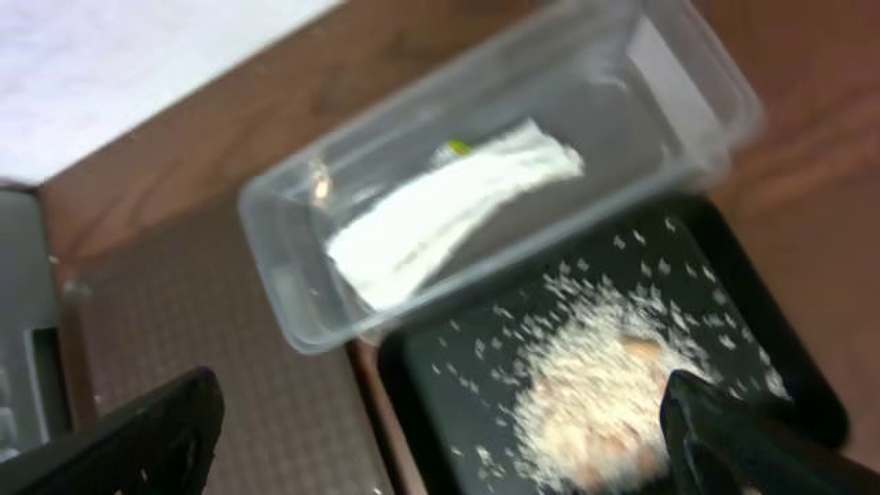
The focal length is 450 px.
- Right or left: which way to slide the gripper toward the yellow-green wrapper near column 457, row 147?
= right
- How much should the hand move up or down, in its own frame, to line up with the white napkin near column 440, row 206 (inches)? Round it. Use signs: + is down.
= 2
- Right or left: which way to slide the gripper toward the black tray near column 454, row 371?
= right
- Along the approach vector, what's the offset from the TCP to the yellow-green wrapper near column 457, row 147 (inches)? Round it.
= 11
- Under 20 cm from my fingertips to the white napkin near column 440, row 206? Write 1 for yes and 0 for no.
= 0
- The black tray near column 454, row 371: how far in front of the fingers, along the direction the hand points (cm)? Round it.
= 22
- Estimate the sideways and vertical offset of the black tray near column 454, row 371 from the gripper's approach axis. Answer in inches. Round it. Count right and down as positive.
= [1, 7]
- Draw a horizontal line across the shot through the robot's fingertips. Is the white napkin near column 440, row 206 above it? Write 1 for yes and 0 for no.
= 1
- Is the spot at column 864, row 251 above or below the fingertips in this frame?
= above
